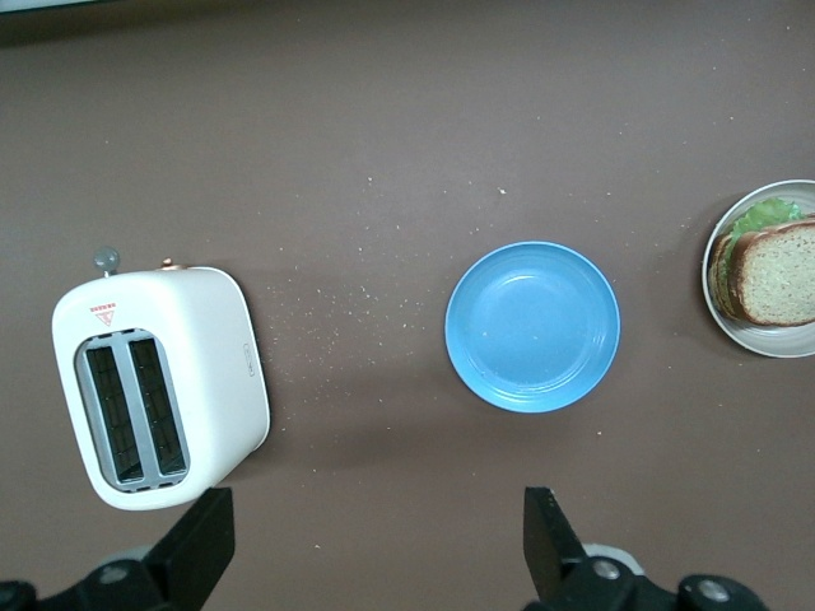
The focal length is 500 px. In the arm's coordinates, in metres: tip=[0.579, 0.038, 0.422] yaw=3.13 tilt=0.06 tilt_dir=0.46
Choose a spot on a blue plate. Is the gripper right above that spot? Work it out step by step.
Blue plate: at (532, 312)
Spot straight below the gripper: (424, 320)
Gap right in the picture ≈ 0.128 m
Gap up in the picture ≈ 0.009 m
Picture right, in the arm's axes = (cos(yaw), sin(yaw)) = (cos(3.13), sin(3.13)) = (-1.000, 0.012)
Picture up, in the arm's axes = (-sin(yaw), cos(yaw)) = (-0.012, -1.000)
Move = gap right × picture right + gap up × picture up = 0.128 × (-1.000, 0.012) + 0.009 × (-0.012, -1.000) = (-0.128, -0.007) m
New position = tip + move = (0.579, 0.038) + (-0.128, -0.007) = (0.451, 0.031) m
Length of the move = √((-0.128)² + (-0.007)²) = 0.128 m
Lined up (within 0.02 m)? 0.128 ≥ 0.02, so no
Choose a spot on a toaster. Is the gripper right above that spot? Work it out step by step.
Toaster: at (157, 346)
Spot straight below the gripper: (424, 320)
Gap right in the picture ≈ -0.233 m
Gap up in the picture ≈ 0.003 m
Picture right, in the arm's axes = (cos(yaw), sin(yaw)) = (cos(3.13), sin(3.13)) = (-1.000, 0.012)
Picture up, in the arm's axes = (-sin(yaw), cos(yaw)) = (-0.012, -1.000)
Move = gap right × picture right + gap up × picture up = -0.233 × (-1.000, 0.012) + 0.003 × (-0.012, -1.000) = (0.233, -0.006) m
New position = tip + move = (0.579, 0.038) + (0.233, -0.006) = (0.812, 0.032) m
Length of the move = √(0.233² + (-0.006)²) = 0.233 m
Lined up (within 0.02 m)? 0.233 ≥ 0.02, so no
